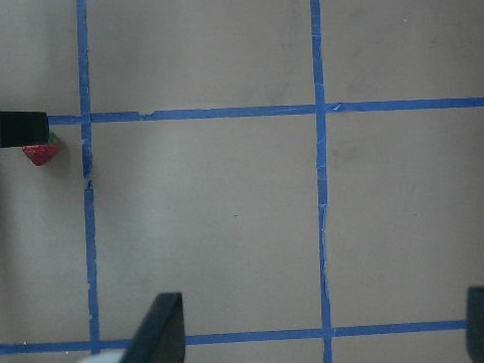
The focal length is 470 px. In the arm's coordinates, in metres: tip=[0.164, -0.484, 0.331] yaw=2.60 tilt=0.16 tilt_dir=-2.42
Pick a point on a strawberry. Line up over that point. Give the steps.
Strawberry: at (40, 153)
Spot straight below the gripper: (287, 201)
Offset right in the picture ~ -0.243 m
Offset up in the picture ~ 0.056 m
Picture right, in the arm's axes = (cos(yaw), sin(yaw)) = (cos(2.60), sin(2.60)) = (-0.857, 0.516)
Picture up, in the arm's axes = (-sin(yaw), cos(yaw)) = (-0.516, -0.857)
Move = offset right * picture right + offset up * picture up = -0.243 * (-0.857, 0.516) + 0.056 * (-0.516, -0.857) = (0.179, -0.173) m
Goal = tip + move = (0.164, -0.484) + (0.179, -0.173) = (0.343, -0.657) m
Distance to move = sqrt(0.179**2 + (-0.173)**2) = 0.249 m
Lined up to begin with (within 0.02 m)? 0.249 >= 0.02, so no
